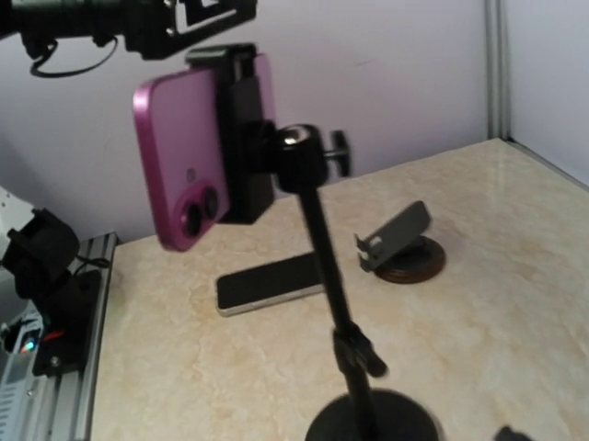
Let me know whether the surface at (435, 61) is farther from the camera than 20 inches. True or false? true
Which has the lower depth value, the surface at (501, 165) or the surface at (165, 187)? surface at (165, 187)
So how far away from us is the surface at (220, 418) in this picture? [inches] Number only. 16.8
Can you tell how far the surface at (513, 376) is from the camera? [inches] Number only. 15.7
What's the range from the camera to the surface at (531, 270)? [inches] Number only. 20.2
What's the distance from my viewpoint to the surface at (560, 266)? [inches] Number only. 19.9
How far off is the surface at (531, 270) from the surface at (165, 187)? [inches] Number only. 18.8
